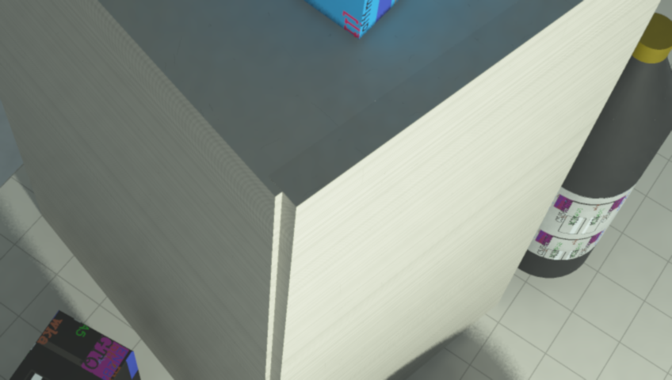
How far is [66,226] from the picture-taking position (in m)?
0.913

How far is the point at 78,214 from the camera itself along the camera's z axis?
2.753 feet

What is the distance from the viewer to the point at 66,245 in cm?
97.4

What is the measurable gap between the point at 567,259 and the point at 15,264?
0.470 metres

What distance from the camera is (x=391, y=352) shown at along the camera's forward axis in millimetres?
810

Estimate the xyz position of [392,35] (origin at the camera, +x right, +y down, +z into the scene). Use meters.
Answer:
(0.025, -0.067, 0.491)

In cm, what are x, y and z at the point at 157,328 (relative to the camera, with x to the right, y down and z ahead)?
(-13.4, 10.4, 84.9)

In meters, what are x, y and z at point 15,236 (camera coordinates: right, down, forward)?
(-0.277, 0.040, 0.977)

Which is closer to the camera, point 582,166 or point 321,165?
point 321,165

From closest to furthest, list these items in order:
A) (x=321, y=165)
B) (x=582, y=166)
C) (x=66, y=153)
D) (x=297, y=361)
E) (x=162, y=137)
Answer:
(x=321, y=165) → (x=162, y=137) → (x=297, y=361) → (x=66, y=153) → (x=582, y=166)

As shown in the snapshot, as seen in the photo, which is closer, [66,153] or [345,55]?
[345,55]

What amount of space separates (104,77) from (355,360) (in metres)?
0.284

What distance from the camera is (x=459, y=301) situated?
2.772ft

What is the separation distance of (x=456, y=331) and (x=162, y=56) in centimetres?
52.1

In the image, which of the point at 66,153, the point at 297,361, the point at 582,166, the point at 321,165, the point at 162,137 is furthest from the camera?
the point at 582,166

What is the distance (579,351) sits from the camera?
966 millimetres

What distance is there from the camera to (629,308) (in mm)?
988

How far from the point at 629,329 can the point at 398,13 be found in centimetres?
56.9

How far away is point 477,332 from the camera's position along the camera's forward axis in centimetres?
96.7

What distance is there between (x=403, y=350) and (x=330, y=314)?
0.238 meters

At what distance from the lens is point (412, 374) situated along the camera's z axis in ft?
3.102

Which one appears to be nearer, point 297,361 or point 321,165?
point 321,165

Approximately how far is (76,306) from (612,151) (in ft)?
1.506
